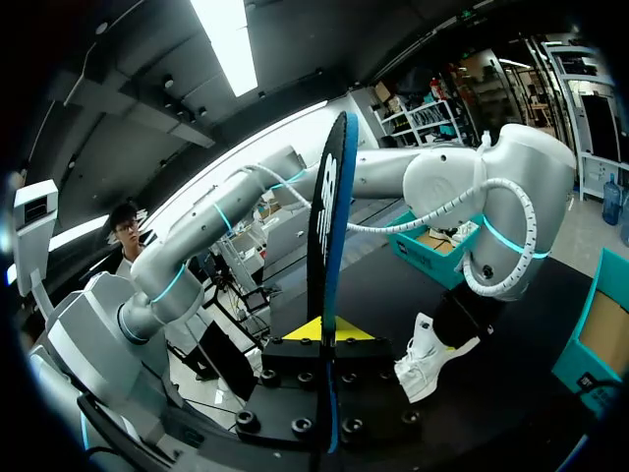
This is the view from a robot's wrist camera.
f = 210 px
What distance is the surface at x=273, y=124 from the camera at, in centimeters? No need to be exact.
The depth is 403 cm.
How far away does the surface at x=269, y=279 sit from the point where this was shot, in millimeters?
Estimated at 1361 mm.
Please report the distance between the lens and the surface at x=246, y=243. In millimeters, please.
Around 4229 mm.
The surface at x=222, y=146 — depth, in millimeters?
It's roughly 4004 mm from the lens.
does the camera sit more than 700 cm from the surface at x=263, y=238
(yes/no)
no
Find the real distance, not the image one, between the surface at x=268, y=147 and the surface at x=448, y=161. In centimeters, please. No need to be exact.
I get 483 cm.
